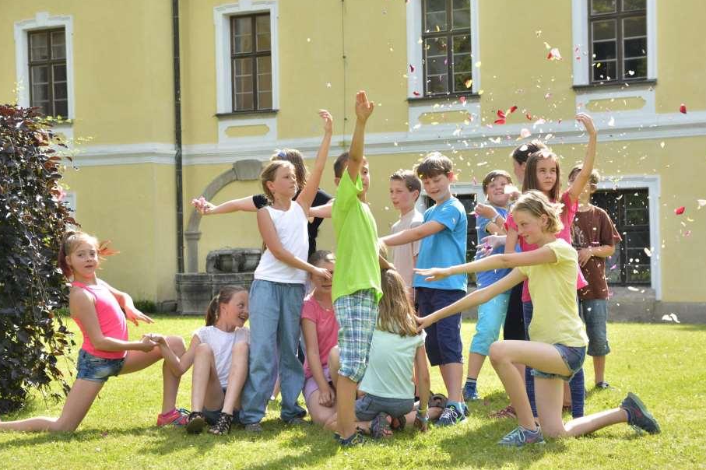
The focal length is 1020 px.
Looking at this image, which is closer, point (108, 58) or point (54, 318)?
point (54, 318)

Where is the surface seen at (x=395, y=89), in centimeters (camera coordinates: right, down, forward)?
(69, -237, 1661)

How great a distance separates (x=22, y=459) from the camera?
5.60 m

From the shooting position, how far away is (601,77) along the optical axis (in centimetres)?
1538

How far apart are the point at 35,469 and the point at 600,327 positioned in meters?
4.08

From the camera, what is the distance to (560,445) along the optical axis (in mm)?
5544

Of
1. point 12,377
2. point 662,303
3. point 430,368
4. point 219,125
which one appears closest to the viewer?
point 12,377

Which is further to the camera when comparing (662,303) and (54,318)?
(662,303)

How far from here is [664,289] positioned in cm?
1497

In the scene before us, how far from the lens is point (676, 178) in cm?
1486

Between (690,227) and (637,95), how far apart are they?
6.85 feet

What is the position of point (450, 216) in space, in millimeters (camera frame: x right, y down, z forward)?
(648, -122, 6771)

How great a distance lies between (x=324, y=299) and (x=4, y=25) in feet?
48.1

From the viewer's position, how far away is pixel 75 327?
13.5 meters

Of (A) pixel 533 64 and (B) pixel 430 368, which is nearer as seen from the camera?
(B) pixel 430 368

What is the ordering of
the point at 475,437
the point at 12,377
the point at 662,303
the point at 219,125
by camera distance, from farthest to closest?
the point at 219,125, the point at 662,303, the point at 12,377, the point at 475,437

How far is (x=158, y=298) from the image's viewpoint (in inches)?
710

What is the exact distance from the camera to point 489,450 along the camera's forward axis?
5.58 meters

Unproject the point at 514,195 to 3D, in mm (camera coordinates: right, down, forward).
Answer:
(1141, -277, 7159)

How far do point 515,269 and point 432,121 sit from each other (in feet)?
35.1

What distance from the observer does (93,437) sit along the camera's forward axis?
6.19 meters

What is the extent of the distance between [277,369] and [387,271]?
3.72 feet

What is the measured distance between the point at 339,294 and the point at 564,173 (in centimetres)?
1016
